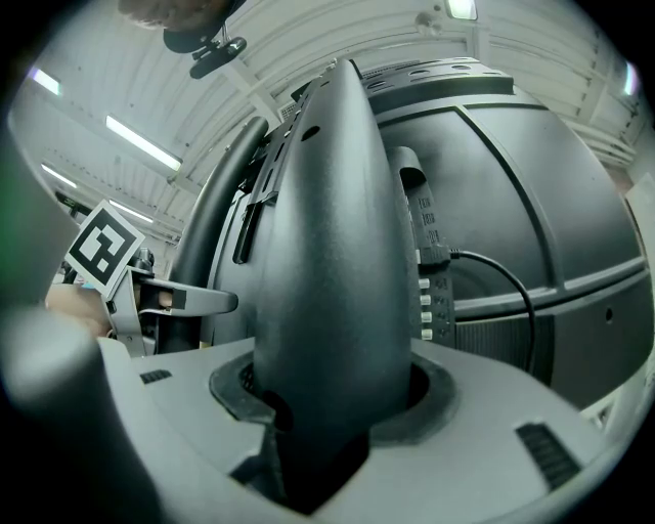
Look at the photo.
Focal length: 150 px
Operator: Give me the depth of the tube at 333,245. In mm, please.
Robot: Around 62 millimeters.
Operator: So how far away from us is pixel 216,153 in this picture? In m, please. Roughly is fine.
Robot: Roughly 1.54 meters from the viewpoint.
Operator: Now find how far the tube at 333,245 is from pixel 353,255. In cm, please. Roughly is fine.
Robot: Straight line: 1 centimeter.
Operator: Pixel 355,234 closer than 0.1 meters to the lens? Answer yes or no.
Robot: yes
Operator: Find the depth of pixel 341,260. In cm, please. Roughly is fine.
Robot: I'd say 6 centimeters.
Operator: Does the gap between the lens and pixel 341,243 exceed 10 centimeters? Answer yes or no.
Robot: no
